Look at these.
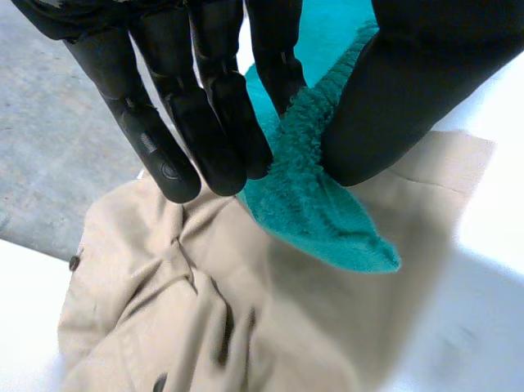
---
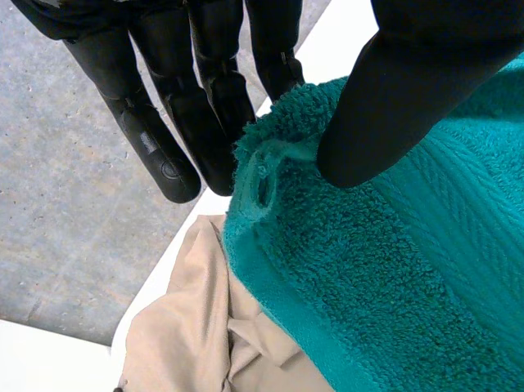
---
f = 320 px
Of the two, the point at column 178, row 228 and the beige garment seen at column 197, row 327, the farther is the point at column 178, row 228.
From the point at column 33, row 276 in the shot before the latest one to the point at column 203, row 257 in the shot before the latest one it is 37 centimetres.
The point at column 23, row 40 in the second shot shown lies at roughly 43 centimetres from the camera.
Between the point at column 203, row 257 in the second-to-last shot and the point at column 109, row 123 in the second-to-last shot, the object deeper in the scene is the point at column 109, row 123 in the second-to-last shot.
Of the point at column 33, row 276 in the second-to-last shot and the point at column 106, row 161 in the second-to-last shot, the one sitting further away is the point at column 106, row 161 in the second-to-last shot.
